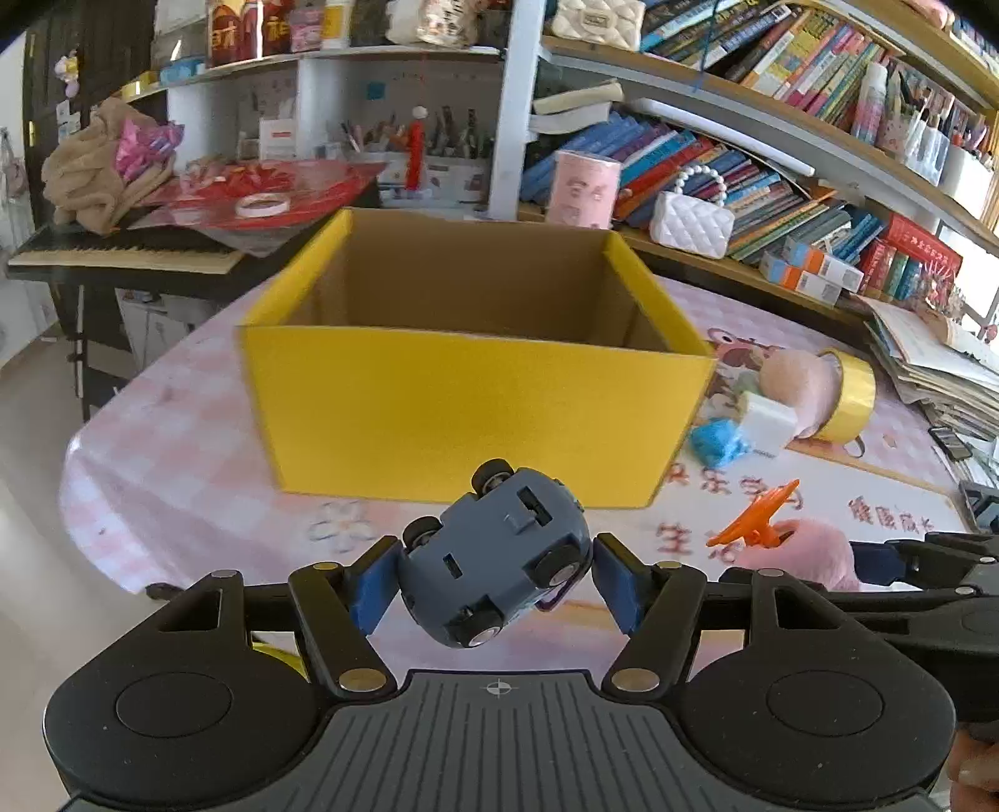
Tip to tip, the grey-blue toy car at [507, 551] measures about 59 millimeters.
In terms of distance to the camera, between the yellow cardboard box at [414, 348] and the grey-blue toy car at [507, 551] the larger belongs to the yellow cardboard box.
